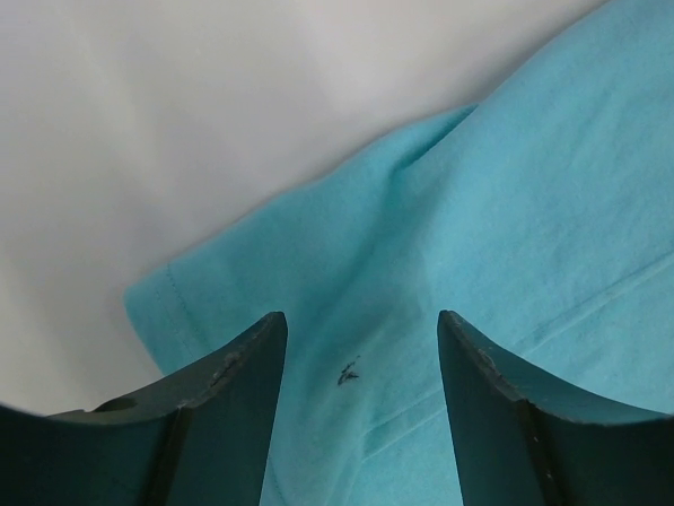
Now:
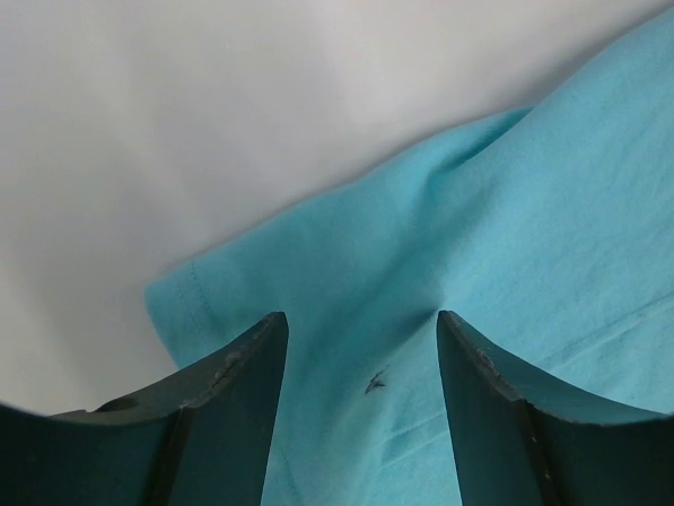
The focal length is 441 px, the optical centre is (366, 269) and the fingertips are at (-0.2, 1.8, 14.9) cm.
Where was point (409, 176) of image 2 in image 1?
[373, 170]
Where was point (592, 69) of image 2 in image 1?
[537, 55]
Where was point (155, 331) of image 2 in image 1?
[135, 333]
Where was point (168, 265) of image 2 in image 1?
[146, 269]
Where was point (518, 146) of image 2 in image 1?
[471, 133]
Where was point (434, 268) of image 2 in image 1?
[399, 257]
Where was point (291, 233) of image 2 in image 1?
[263, 230]
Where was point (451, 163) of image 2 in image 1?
[410, 155]
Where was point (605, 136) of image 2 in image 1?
[557, 118]
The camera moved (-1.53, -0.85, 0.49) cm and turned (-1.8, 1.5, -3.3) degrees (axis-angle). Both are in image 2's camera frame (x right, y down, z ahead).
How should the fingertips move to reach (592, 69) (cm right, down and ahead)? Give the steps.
In image 1: (537, 55)
Lens distortion: small
Without the rotation = (537, 55) rotated by (1.8, -1.5, 3.3) degrees = (539, 50)
Disparity in x = 539 - 592 = -53 px
Pixels from centre = 539 - 366 = 173 px
Depth = (focal length * move right - pixels from centre * move ahead) / disparity = (441 * (-1.53) - 173 * 0.49) / (-53) = (-674.73 - 84.77) / (-53) = -759.5 / (-53) = 14.3 cm
Right of the camera = (x - centre x) * depth / focal length = (592 - 366) * 14.3 / 441 = 7.3 cm
Down from the camera = (y - centre y) * depth / focal length = (69 - 269) * 14.3 / 441 = -6.5 cm
Offset = (right, down, depth) - fingertips = (7.3, -6.5, 14.3) - (-0.2, 1.8, 14.9) = (7.5, -8.3, -0.6) cm
Between the fingers? no
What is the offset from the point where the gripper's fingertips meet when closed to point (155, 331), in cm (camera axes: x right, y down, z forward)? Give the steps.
In image 1: (135, 333)
Lens distortion: small
Without the rotation = (135, 333) rotated by (1.8, -1.5, 3.3) degrees = (118, 306)
Disparity in x = 118 - 155 = -37 px
Pixels from centre = 118 - 366 = -248 px
Depth = (focal length * move right - pixels from centre * move ahead) / disparity = (441 * (-1.53) - (-248) * 0.49) / (-37) = (-674.73 - (-121.52)) / (-37) = -553.21 / (-37) = 15.0 cm
Right of the camera = (x - centre x) * depth / focal length = (155 - 366) * 15.0 / 441 = -7.2 cm
Down from the camera = (y - centre y) * depth / focal length = (331 - 269) * 15.0 / 441 = 2.1 cm
Offset = (right, down, depth) - fingertips = (-7.2, 2.1, 15.0) - (-0.2, 1.8, 14.9) = (-7.0, 0.3, 0.1) cm
Between the fingers? no
